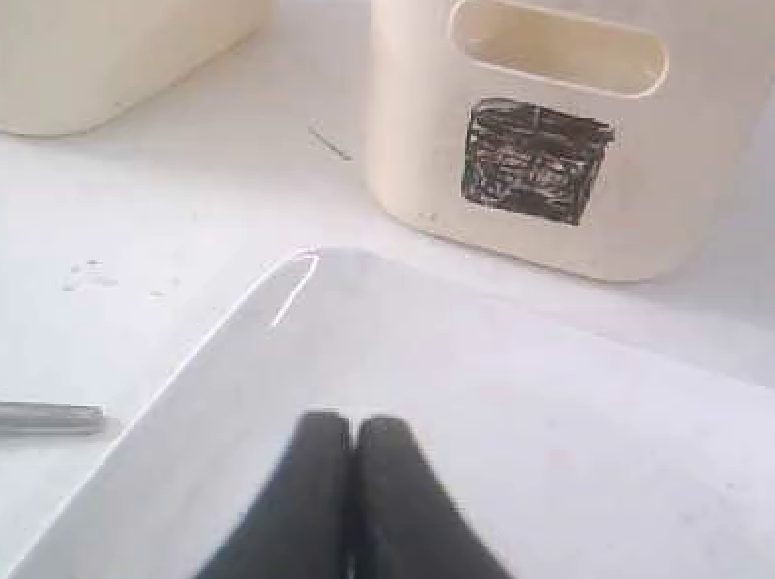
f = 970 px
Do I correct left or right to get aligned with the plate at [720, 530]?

That's right.

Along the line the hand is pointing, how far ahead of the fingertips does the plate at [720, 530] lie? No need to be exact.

Close to 161 mm.

